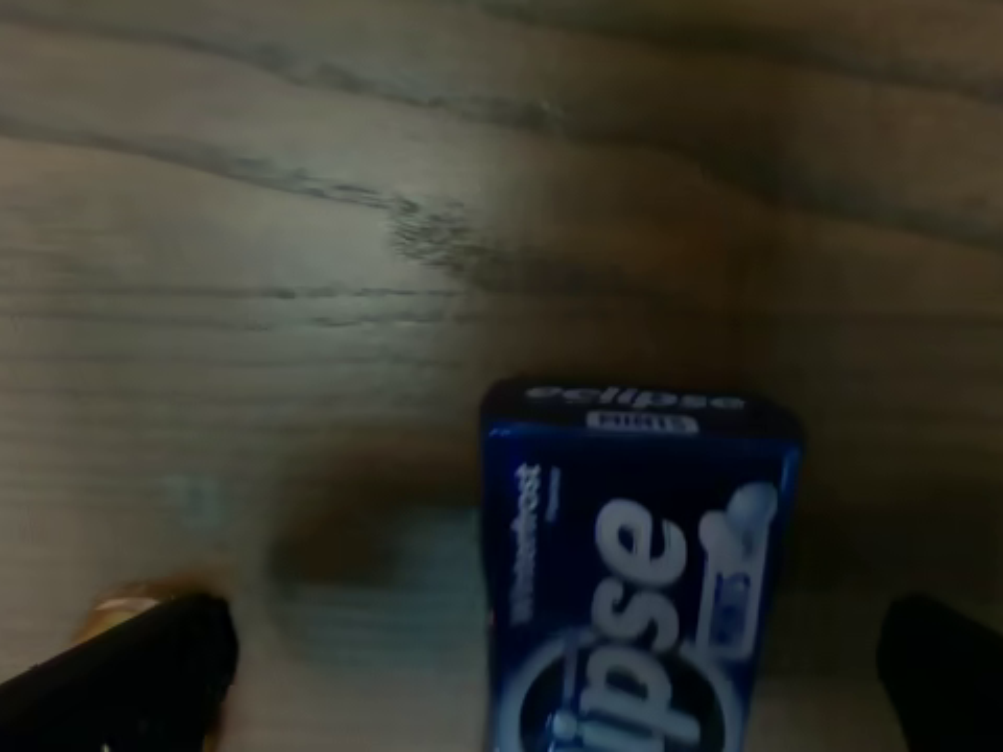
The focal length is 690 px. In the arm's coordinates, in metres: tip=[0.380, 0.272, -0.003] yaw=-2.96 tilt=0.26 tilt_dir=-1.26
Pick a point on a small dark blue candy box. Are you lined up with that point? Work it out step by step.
Small dark blue candy box: at (634, 565)
Where the gripper would land: (570, 592)
Gap right in the image ≈ 0.008 m
Gap up in the image ≈ 0.012 m
Image right, in the arm's axes = (cos(yaw), sin(yaw)) = (cos(-2.96), sin(-2.96)) = (-0.984, -0.181)
Image up, in the arm's axes = (-sin(yaw), cos(yaw)) = (0.181, -0.984)
Move = gap right × image right + gap up × image up = 0.008 × (-0.984, -0.181) + 0.012 × (0.181, -0.984) = (-0.006, -0.013) m
Target = tip + move = (0.380, 0.272) + (-0.006, -0.013) = (0.374, 0.259) m
Length of the move = √((-0.006)² + (-0.013)²) = 0.014 m
Lined up (within 0.02 m)? 0.014 < 0.02, so yes
